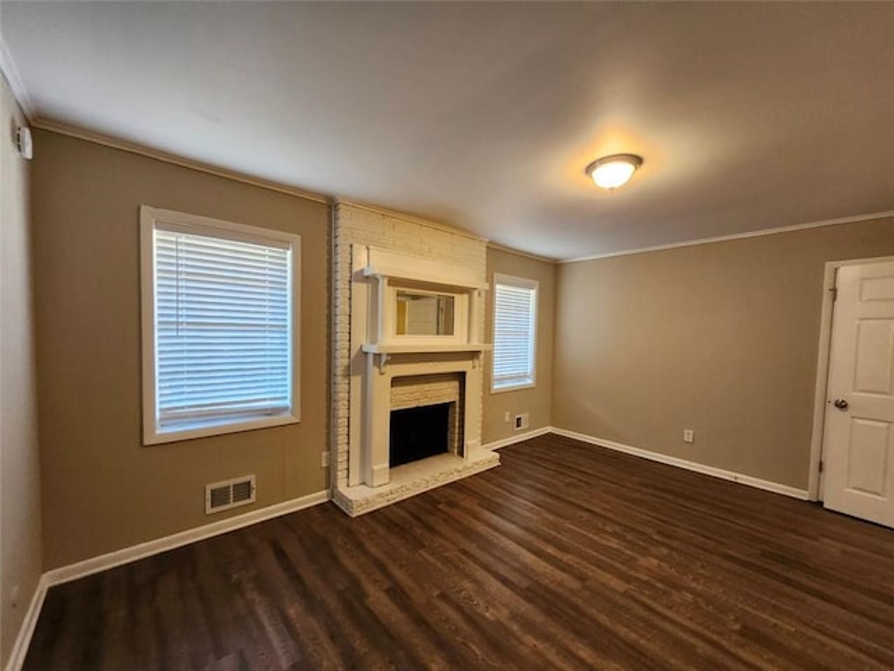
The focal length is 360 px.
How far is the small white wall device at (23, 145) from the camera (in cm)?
166.0
